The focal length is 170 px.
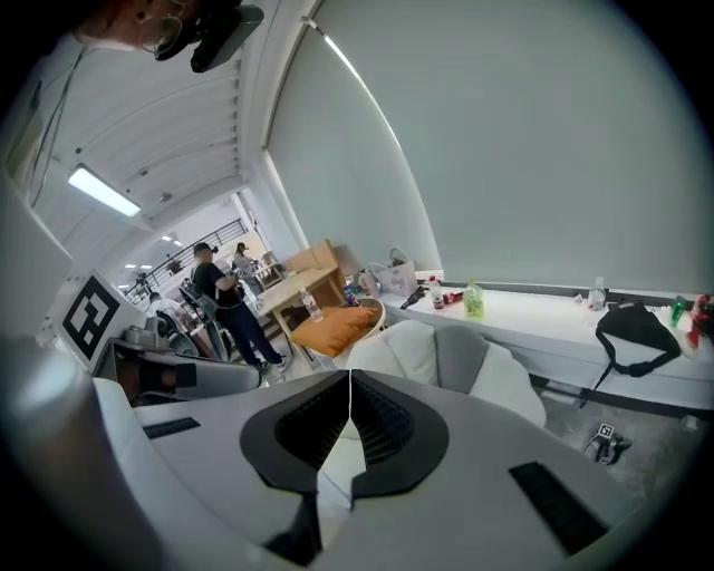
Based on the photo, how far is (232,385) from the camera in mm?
106

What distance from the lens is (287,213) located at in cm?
204.8

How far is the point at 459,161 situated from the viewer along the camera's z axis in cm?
57.7

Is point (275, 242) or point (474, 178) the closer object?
point (474, 178)

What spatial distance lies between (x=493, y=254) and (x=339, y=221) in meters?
1.277

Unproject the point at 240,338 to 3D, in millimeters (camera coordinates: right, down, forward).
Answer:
(-1227, 559, 1523)

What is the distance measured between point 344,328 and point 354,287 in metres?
0.724

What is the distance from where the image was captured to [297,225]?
2.130 m

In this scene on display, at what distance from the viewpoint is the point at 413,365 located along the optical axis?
68.3cm

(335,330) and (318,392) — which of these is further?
(335,330)

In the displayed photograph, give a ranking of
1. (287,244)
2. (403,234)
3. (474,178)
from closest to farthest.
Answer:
(474,178) < (403,234) < (287,244)

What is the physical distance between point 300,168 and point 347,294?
1418 mm

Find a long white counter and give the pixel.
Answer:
[559, 318]

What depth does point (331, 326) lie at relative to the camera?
0.889 metres

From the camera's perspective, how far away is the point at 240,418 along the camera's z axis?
4.6 cm

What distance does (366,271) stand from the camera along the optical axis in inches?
52.67

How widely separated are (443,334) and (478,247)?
462mm

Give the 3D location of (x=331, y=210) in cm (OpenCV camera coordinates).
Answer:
(-24.2, -72.1, 152.4)
